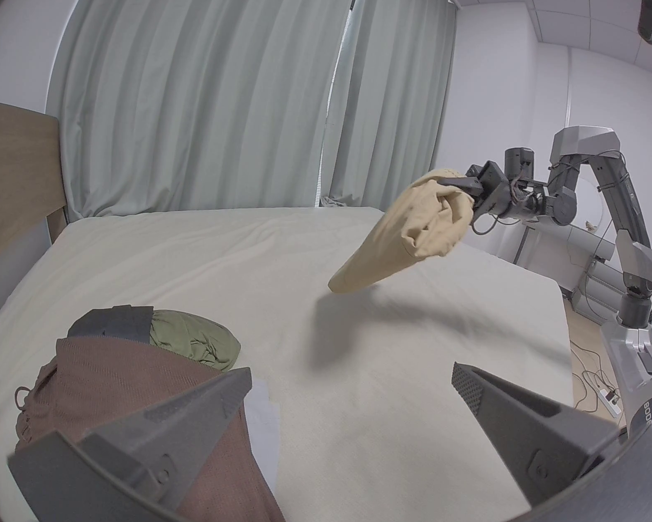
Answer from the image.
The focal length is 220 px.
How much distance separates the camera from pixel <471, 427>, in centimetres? 20.2
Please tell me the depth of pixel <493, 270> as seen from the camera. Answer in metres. 0.759
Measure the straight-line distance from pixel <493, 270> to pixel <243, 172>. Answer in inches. 52.5
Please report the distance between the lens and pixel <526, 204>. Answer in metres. 0.268
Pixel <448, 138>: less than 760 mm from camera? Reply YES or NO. NO.
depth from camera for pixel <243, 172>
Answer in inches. 43.8
